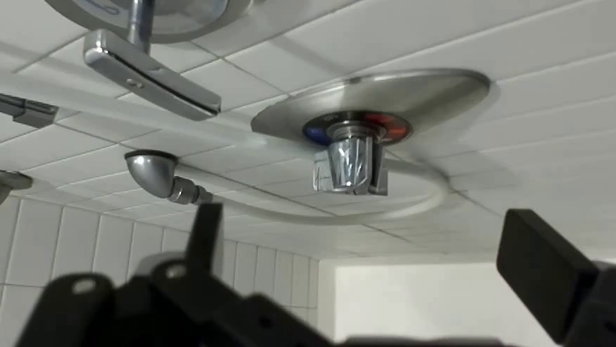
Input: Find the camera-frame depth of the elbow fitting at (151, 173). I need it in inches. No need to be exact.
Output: Around 23 in.
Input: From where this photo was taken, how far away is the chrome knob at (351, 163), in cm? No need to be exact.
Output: Around 45 cm.
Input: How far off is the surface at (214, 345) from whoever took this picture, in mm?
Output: Around 93 mm.
